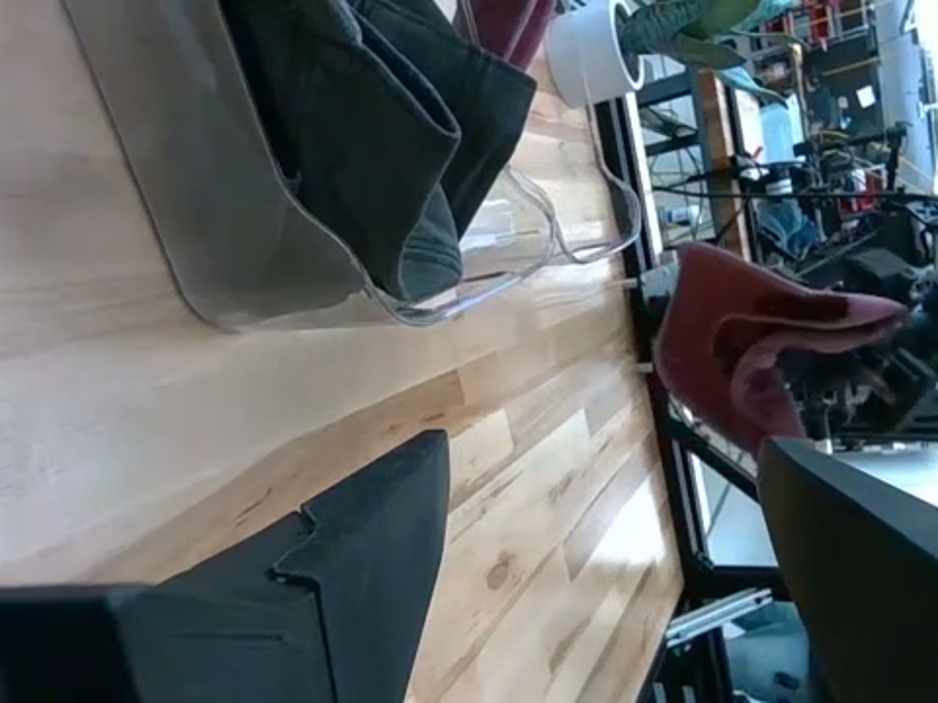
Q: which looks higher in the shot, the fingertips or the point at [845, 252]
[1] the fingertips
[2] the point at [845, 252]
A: 2
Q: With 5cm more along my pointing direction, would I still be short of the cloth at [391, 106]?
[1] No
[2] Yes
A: 2
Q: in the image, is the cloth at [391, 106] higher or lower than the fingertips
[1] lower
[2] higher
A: 2
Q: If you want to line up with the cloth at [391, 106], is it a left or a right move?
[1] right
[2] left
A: 2
